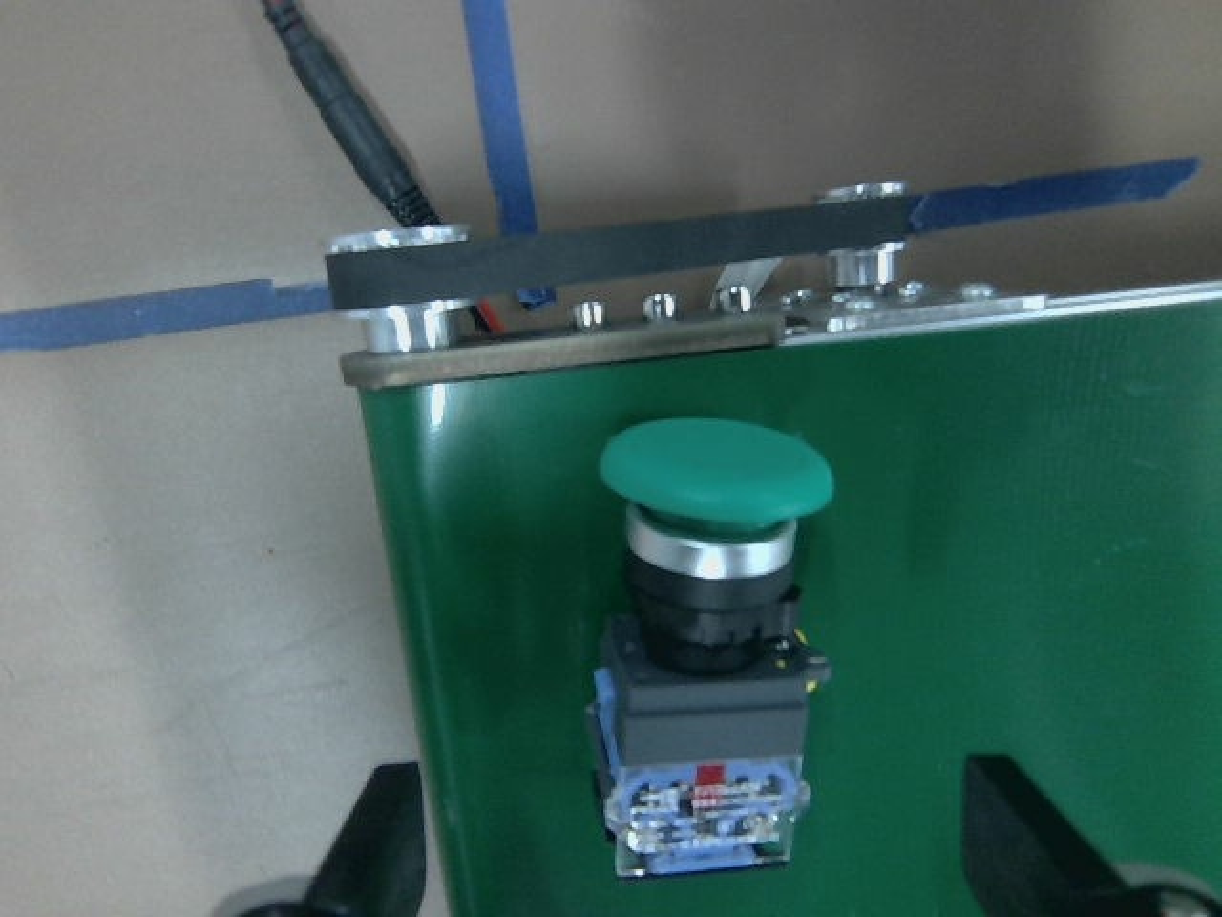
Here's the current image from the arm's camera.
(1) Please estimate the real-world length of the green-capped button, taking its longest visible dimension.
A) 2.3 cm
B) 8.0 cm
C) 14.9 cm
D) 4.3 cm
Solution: D
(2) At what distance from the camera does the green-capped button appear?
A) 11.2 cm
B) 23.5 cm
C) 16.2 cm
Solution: C
